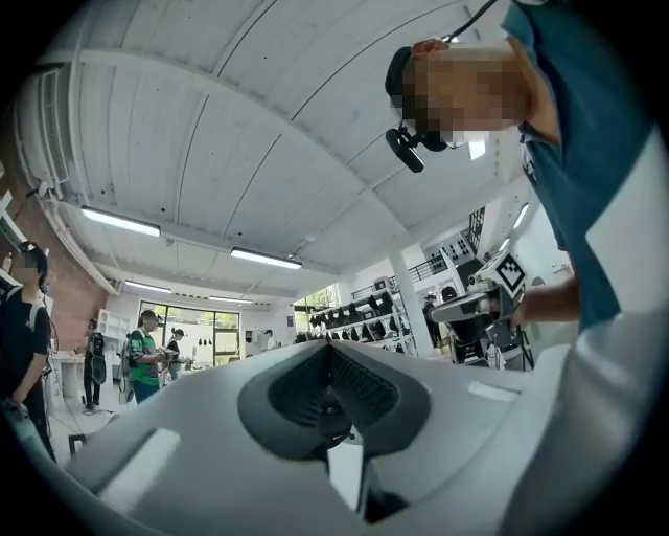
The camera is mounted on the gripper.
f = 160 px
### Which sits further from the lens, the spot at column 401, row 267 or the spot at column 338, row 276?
The spot at column 338, row 276.

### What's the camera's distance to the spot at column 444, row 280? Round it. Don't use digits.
Twenty-four feet.

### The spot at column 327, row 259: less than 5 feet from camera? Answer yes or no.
No.

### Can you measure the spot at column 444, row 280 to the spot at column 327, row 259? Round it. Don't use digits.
Twenty-four feet.

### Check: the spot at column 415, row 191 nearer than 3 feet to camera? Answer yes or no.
No.

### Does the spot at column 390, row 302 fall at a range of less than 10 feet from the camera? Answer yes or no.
Yes.

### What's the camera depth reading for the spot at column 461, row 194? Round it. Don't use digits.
Seven feet.

